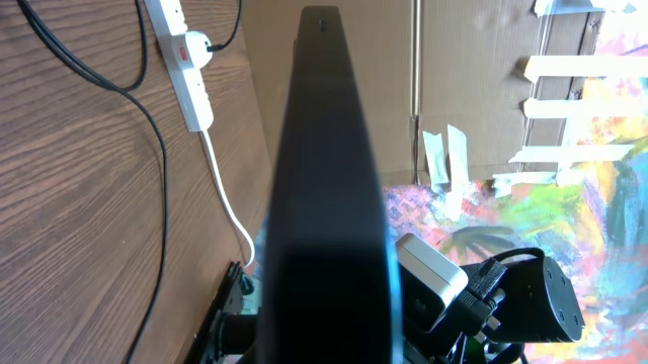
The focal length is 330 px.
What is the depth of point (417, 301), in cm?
17.9
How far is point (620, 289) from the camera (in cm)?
110.9
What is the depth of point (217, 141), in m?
0.652
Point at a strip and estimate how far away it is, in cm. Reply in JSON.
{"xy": [572, 153], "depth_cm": 90.7}
